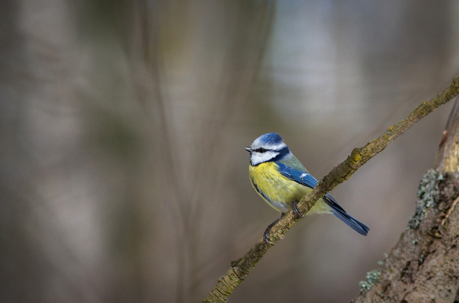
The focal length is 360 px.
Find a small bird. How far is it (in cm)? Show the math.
Location: (288, 182)
Edges: (246, 147), (365, 235)
Size in pixels = √((365 − 246)² + (235 − 147)²) = 148 px
Real size ≈ 11.3 cm
Distance = focal length × real size / size in pixels = 360 × 11.3 / 148 = 27.5 cm
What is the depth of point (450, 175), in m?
0.243
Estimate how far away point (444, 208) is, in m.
0.245
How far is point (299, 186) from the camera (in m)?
0.271
